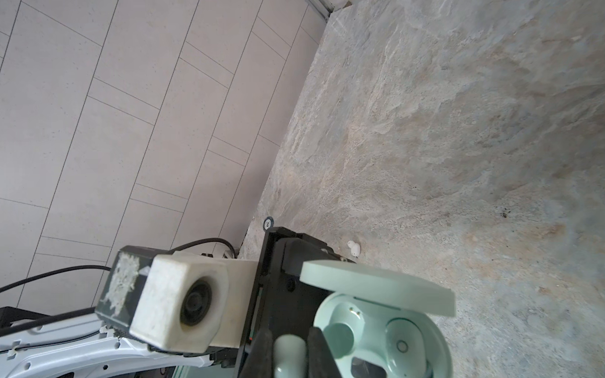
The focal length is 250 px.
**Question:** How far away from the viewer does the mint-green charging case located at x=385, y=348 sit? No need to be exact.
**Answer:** About 10 centimeters

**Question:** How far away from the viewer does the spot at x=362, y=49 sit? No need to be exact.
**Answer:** About 59 centimeters

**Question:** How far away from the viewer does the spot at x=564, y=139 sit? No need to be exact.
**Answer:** About 31 centimeters

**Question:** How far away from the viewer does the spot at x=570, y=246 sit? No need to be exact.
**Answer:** About 28 centimeters

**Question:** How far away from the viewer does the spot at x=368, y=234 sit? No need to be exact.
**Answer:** About 44 centimeters

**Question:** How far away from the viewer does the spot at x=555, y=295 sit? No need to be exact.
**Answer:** About 27 centimeters

